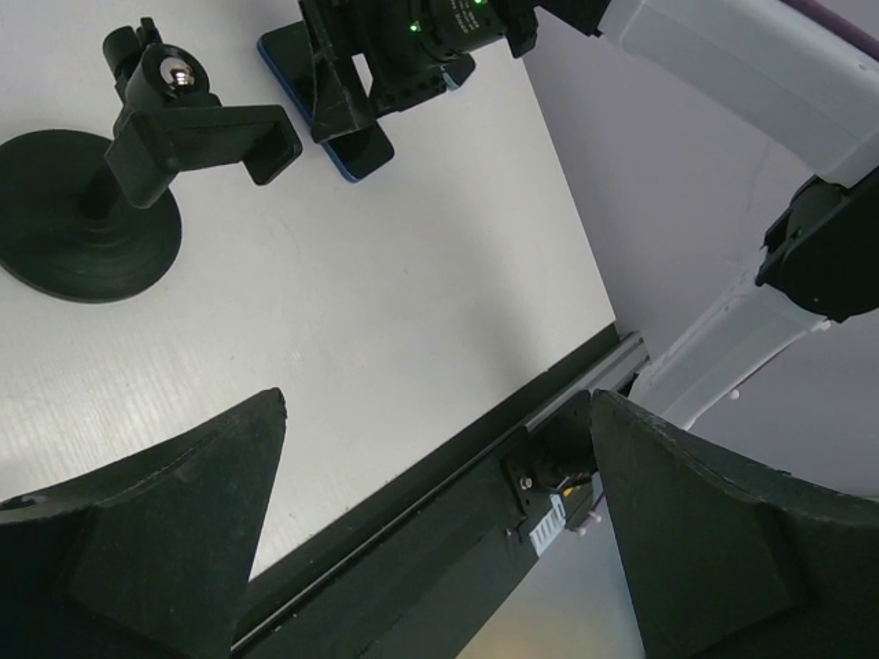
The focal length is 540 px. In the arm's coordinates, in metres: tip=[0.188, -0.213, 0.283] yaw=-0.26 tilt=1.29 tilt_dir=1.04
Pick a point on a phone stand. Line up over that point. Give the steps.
Phone stand: at (89, 234)
Going straight down, the gripper lands at: (140, 456)
Gap right in the image ≈ -0.053 m
Gap up in the image ≈ 0.131 m
Image right, in the arm's axes = (cos(yaw), sin(yaw)) = (cos(-0.26), sin(-0.26)) = (0.966, -0.257)
Image up, in the arm's axes = (-sin(yaw), cos(yaw)) = (0.257, 0.966)
Move = gap right × image right + gap up × image up = -0.053 × (0.966, -0.257) + 0.131 × (0.257, 0.966) = (-0.018, 0.140) m
Target = tip + move = (0.188, -0.213) + (-0.018, 0.140) = (0.170, -0.073) m
Distance to move = √((-0.018)² + 0.140²) = 0.141 m
Lined up already (within 0.02 m)? 0.141 ≥ 0.02, so no
